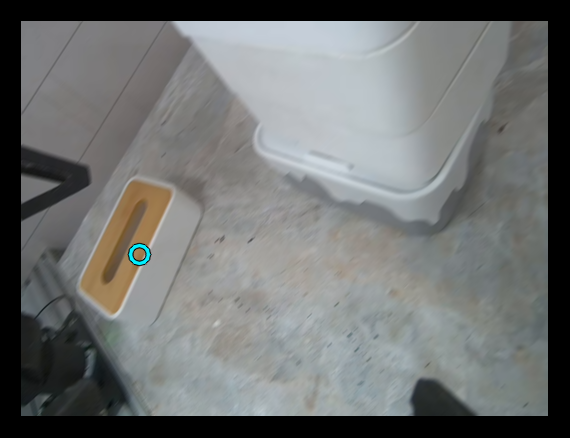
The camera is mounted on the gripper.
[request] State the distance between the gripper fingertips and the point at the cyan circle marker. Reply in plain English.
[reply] The straight-line distance between the gripper tips and the point at the cyan circle marker is 36.5 centimeters.
